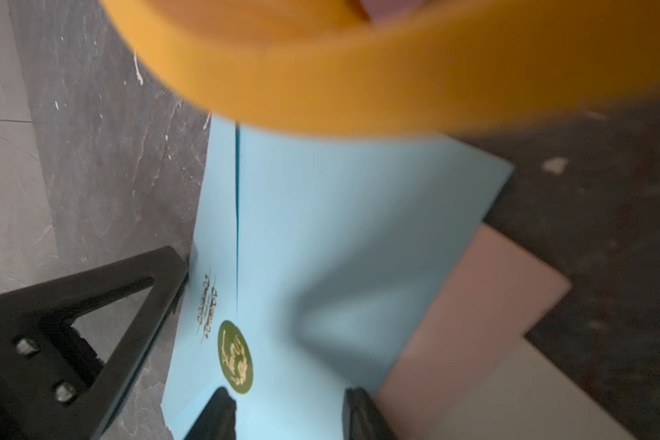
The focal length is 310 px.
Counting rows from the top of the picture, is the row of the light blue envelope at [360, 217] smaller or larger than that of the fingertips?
smaller

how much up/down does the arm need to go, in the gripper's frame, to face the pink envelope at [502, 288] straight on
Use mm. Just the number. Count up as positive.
+45

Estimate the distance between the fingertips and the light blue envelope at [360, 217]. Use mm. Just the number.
56

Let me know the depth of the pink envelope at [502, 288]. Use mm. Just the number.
69

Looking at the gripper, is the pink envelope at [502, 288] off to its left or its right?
right

